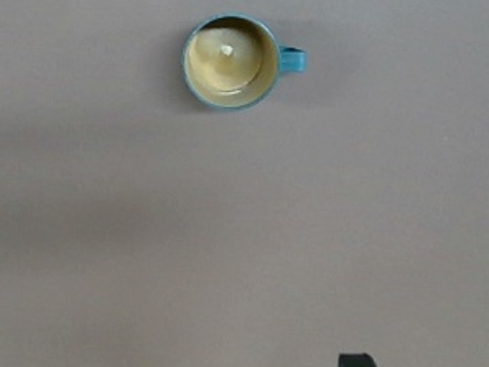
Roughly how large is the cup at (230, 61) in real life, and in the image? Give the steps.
True size: about 9.3 cm
Endpoints: (189, 91), (270, 34)
Size in pixels = sqrt((270 - 189)^2 + (91 - 34)^2) = 99 px
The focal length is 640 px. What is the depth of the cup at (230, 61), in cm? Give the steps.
Distance from the camera = focal length * true size / size in pixels = 640 * 9.3 / 99 = 60.1 cm
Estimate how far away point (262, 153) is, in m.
0.647
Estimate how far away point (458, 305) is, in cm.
67.3
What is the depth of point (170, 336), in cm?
68.9
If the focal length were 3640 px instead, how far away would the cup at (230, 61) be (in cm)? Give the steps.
Distance from the camera = focal length * true size / size in pixels = 3640 * 9.3 / 99 = 341.9 cm
